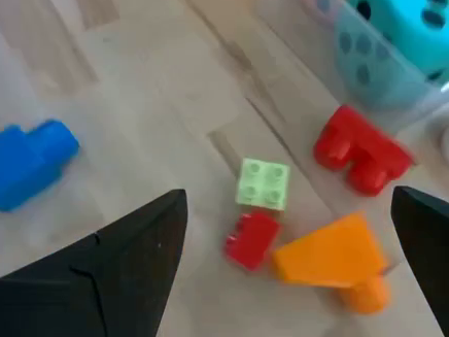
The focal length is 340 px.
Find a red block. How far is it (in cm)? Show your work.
Location: (351, 141)
Edges: (324, 126), (391, 180)
Size in pixels = sqrt((391 - 324)**2 + (180 - 126)**2) = 86 px
Real size ~ 6.0 cm
Depth = focal length * real size / size in pixels = 340 * 6.0 / 86 = 23.7 cm
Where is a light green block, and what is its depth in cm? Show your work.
Location: (264, 175)
Edges: (239, 180), (286, 188)
Size in pixels = sqrt((286 - 239)**2 + (188 - 180)**2) = 48 px
Real size ~ 3.1 cm
Depth = focal length * real size / size in pixels = 340 * 3.1 / 48 = 22.0 cm
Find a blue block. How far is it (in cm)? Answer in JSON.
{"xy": [10, 166], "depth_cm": 18.9}
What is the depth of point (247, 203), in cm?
21.5
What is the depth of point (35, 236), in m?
0.205
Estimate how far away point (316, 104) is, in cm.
27.7
